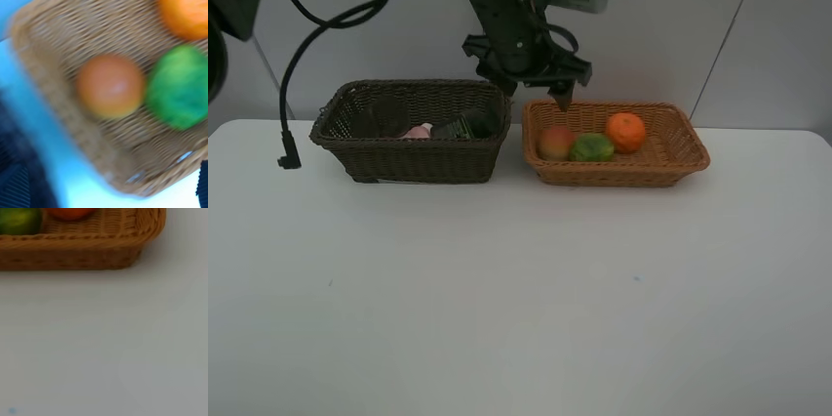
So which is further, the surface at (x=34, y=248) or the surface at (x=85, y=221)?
the surface at (x=85, y=221)
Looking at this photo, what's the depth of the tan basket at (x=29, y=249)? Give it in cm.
49.6 centimeters
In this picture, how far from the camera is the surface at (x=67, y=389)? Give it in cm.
44.9 centimeters
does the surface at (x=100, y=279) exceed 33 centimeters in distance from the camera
yep
